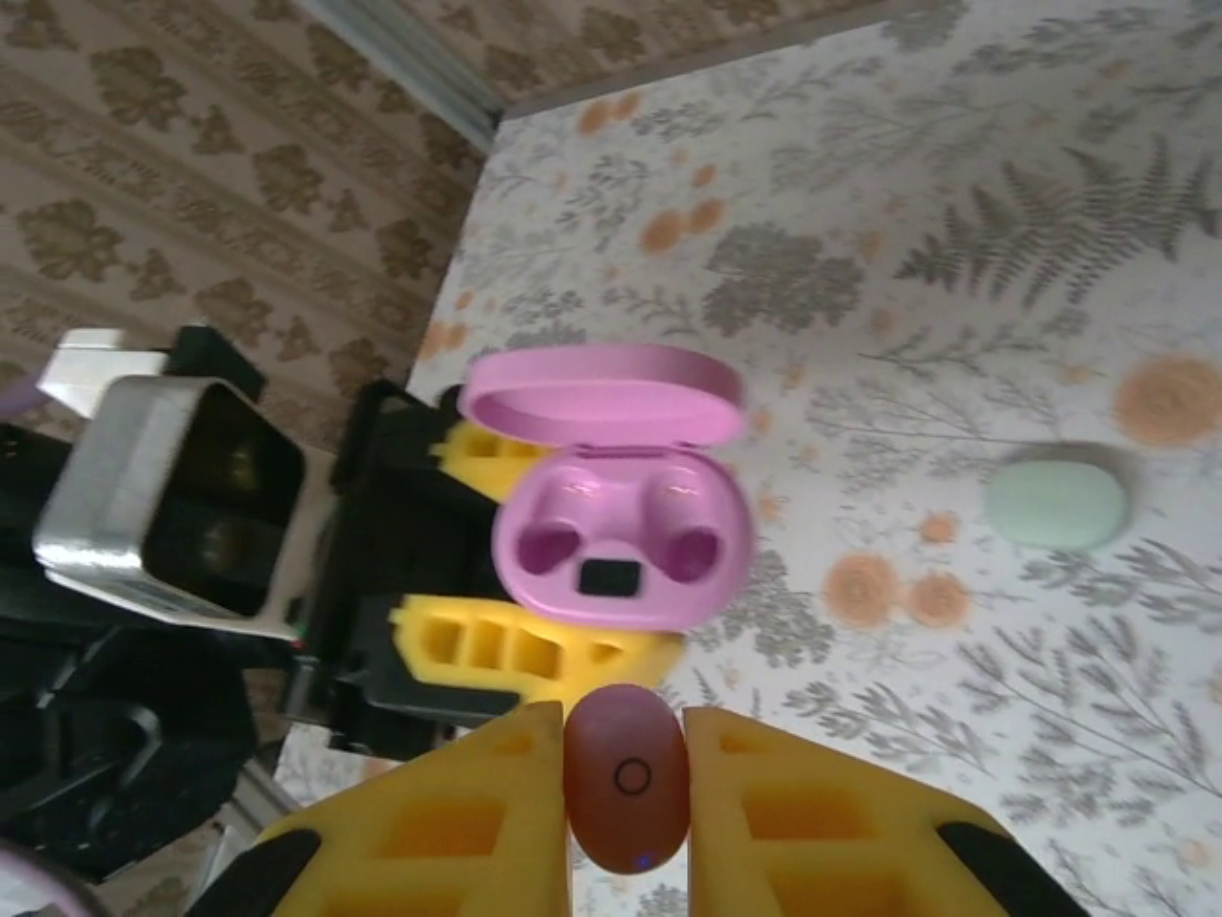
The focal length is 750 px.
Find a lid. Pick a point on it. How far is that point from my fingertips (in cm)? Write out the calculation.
Where the fingertips would meet: at (626, 742), depth ~ 9.3 cm
Lid: at (516, 392), depth ~ 15.3 cm
Forward = object depth - fingertip depth = 15.3 - 9.3 = 6.0 cm
Right of the fingertips ~ -2.2 cm
Down from the fingertips ~ -4.9 cm
Total distance = sqrt(forward**2 + right**2 + down**2) = sqrt(6.0**2 + (-2.2)**2 + (-4.9)**2) = 8.1 cm
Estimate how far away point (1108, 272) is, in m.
0.382
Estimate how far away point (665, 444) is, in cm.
16.7
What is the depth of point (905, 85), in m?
0.493
